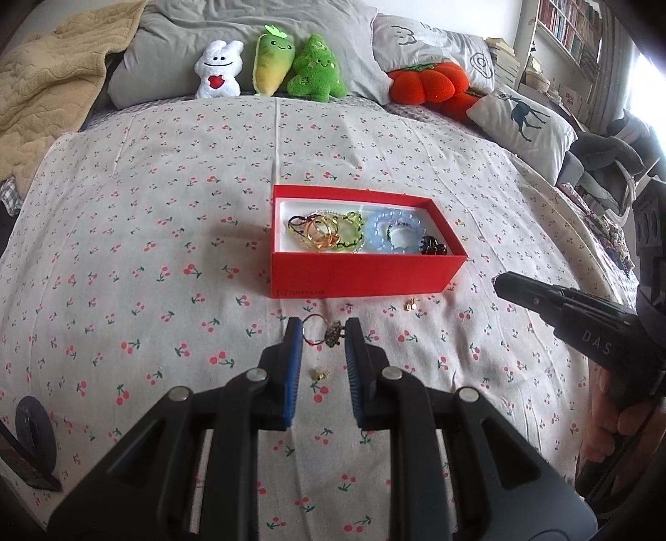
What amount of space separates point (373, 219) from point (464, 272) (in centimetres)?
13.1

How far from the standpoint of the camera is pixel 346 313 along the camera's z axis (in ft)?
0.712

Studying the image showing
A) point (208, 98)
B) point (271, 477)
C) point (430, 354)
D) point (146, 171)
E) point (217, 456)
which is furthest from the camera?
point (208, 98)

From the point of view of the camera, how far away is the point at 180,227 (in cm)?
24.2

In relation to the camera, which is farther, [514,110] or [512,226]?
[514,110]

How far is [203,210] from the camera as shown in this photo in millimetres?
266

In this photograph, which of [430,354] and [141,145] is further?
[141,145]

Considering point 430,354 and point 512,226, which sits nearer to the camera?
point 430,354

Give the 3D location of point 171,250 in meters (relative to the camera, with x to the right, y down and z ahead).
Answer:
(-0.148, -0.011, 0.220)

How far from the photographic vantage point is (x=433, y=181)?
0.411 meters

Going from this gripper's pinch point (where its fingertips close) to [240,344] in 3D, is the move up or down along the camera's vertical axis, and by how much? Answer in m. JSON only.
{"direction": "down", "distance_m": 0.028}

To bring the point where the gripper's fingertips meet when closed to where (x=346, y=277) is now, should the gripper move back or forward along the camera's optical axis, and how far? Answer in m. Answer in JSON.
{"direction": "forward", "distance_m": 0.078}

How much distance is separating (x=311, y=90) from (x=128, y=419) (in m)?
0.711

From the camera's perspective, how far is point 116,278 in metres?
0.189

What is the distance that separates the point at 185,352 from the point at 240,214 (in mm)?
159

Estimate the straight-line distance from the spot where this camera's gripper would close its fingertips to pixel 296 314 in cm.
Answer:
8.3

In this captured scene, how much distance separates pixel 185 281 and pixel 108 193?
232mm

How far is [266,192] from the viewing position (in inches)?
11.83

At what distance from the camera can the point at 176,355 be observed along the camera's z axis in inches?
6.42

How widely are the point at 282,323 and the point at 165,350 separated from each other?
0.320ft

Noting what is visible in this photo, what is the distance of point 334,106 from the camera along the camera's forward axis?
0.463 metres

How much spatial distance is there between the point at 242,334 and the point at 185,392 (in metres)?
0.128

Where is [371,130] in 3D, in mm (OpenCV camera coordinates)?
(94, -253, 441)

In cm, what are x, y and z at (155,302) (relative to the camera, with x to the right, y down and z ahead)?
(-14.4, 3.5, 18.5)

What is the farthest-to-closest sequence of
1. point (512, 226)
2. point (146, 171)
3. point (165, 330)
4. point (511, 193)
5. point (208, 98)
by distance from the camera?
point (511, 193) > point (208, 98) > point (512, 226) > point (146, 171) > point (165, 330)

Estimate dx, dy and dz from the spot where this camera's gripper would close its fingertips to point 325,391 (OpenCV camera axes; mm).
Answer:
(3, 60, 39)

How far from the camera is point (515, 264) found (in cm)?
29.7
